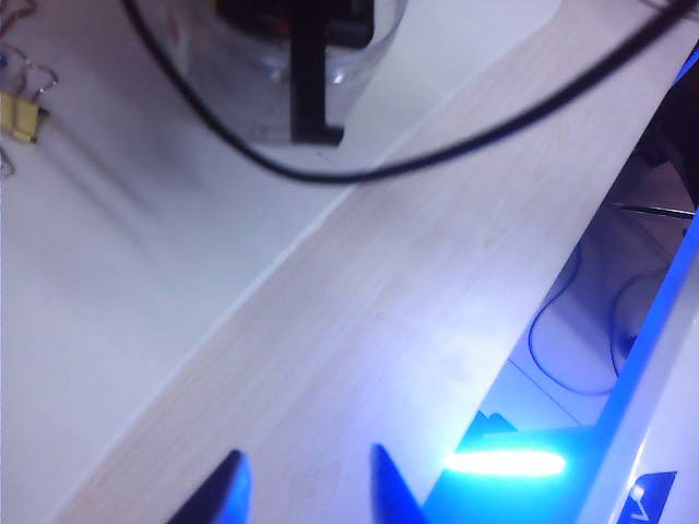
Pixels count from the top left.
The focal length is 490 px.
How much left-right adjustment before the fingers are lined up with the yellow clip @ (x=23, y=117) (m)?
Roughly 0.131 meters to the left for the yellow clip @ (x=23, y=117).
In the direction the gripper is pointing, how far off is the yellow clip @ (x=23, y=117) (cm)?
That'd be 14.3 centimeters.
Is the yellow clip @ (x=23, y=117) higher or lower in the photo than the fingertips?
In the photo, the yellow clip @ (x=23, y=117) appears higher than the fingertips.
